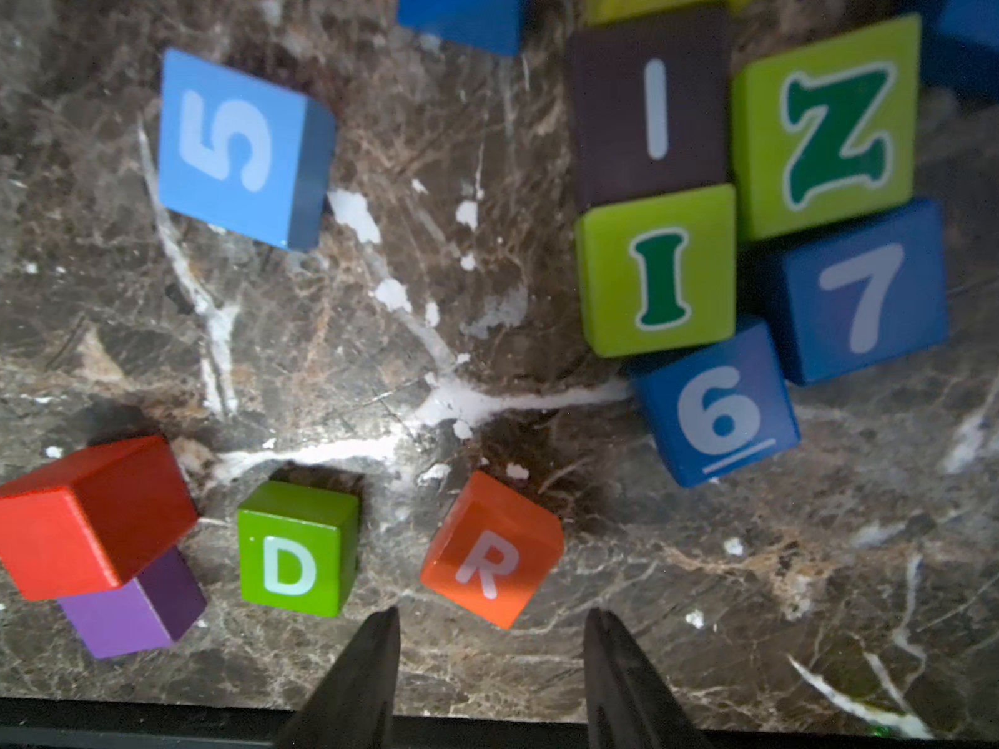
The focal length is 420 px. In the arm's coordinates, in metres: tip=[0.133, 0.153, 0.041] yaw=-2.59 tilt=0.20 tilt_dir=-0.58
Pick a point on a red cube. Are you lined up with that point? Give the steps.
Red cube: pixel (85, 516)
Spot straight below the gripper: (498, 566)
Error right in the picture ≈ -0.100 m
Error up in the picture ≈ 0.017 m
Picture right, in the arm's axes = (cos(yaw), sin(yaw)) = (cos(-2.59), sin(-2.59)) = (-0.852, -0.524)
Picture up, in the arm's axes = (-sin(yaw), cos(yaw)) = (0.524, -0.852)
Move = error right · picture right + error up · picture up = -0.100 · (-0.852, -0.524) + 0.017 · (0.524, -0.852) = (0.094, 0.038) m
Target = tip + move = (0.133, 0.153) + (0.094, 0.038) = (0.227, 0.191) m
Distance to move = √(0.094² + 0.038²) = 0.101 m
Lined up (within 0.02 m)? 0.101 ≥ 0.02, so no
